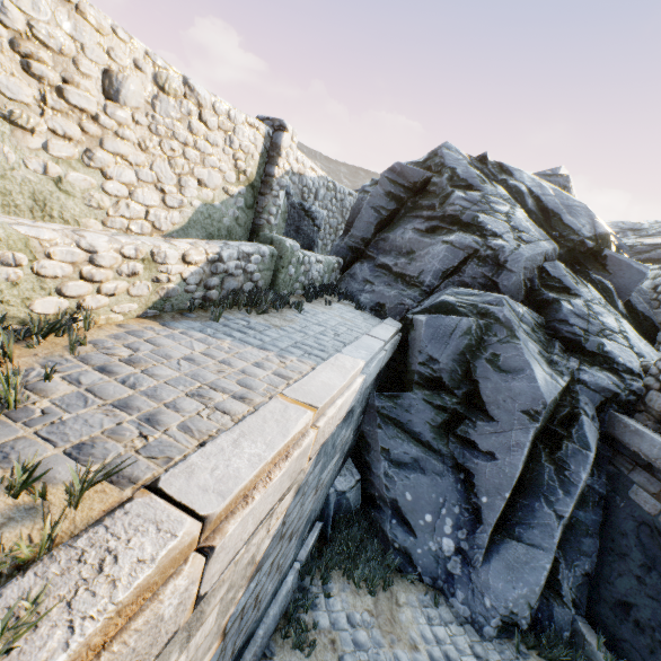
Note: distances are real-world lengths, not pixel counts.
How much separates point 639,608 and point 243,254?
7659mm

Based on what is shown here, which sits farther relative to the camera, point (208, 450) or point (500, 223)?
point (500, 223)

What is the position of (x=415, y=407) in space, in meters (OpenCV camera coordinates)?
(1.52, 1.39, 6.53)

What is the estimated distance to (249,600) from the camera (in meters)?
3.22

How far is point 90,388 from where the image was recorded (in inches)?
102

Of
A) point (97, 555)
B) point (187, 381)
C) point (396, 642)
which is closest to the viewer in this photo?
point (97, 555)

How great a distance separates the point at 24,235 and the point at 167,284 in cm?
172

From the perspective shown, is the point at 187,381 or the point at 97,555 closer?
the point at 97,555

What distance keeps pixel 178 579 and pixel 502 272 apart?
752 cm

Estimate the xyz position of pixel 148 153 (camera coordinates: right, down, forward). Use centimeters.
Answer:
(-230, -222, 448)

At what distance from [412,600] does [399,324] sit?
477 cm

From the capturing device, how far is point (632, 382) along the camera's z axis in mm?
6449

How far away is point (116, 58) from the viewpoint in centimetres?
375

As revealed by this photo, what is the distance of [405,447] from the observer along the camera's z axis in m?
6.32

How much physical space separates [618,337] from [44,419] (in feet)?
28.6

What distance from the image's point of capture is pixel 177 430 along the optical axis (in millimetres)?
2441

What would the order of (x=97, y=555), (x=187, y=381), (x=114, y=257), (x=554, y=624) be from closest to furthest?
(x=97, y=555), (x=187, y=381), (x=114, y=257), (x=554, y=624)

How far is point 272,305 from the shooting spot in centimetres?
663

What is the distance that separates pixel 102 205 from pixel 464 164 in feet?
28.4

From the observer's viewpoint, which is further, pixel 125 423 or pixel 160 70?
pixel 160 70

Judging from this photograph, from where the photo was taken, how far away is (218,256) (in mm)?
5164

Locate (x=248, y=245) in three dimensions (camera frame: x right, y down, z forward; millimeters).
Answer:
(-1367, -1417, 5963)

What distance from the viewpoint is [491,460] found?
608 cm
